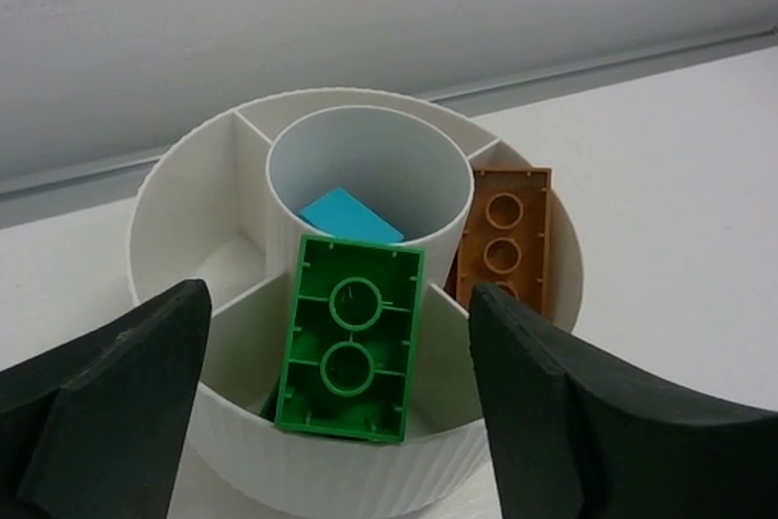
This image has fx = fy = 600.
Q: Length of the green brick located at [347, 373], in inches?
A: 1.9 in
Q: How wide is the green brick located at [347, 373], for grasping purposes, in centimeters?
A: 3.1 cm
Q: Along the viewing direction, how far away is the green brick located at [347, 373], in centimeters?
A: 14.9 cm
